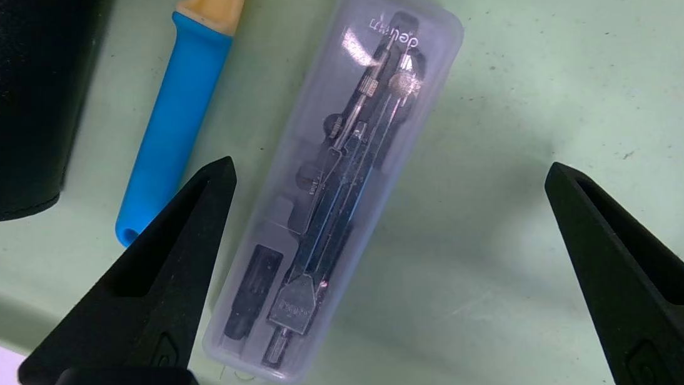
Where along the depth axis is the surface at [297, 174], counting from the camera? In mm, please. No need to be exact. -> Depth: 130 mm.
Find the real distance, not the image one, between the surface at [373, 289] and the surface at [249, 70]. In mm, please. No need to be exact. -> About 84 mm.
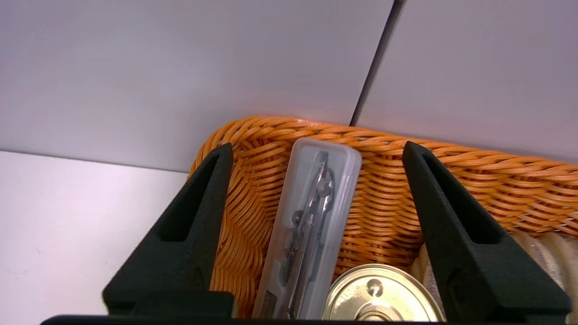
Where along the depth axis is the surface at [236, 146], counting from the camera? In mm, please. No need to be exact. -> Depth: 163 mm.
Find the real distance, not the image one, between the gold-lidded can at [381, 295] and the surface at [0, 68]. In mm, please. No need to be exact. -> About 246 mm.
